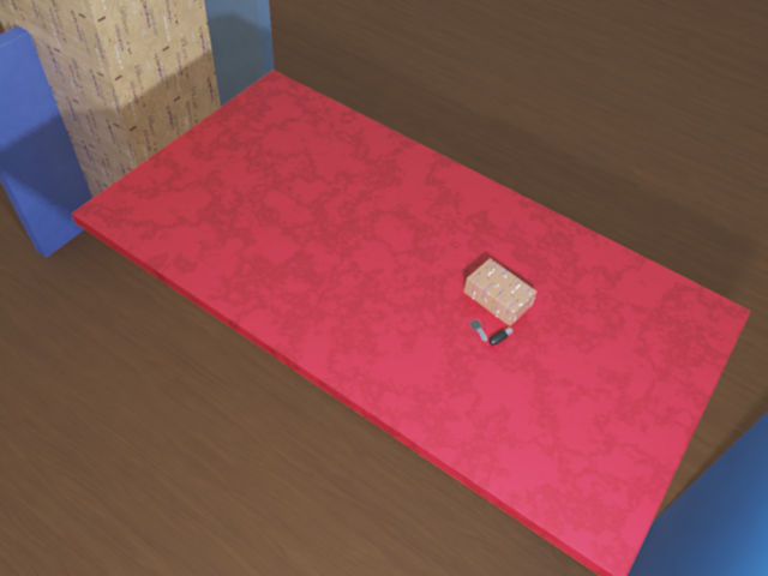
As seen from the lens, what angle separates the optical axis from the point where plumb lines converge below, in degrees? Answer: 38
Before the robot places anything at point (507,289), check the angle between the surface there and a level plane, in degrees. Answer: 0
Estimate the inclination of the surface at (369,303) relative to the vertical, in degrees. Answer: 90
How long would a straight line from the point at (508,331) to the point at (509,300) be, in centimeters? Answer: 5.2
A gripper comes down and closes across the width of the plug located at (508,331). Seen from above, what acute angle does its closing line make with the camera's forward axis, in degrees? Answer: 37
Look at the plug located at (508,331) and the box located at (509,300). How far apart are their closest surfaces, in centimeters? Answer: 1.0
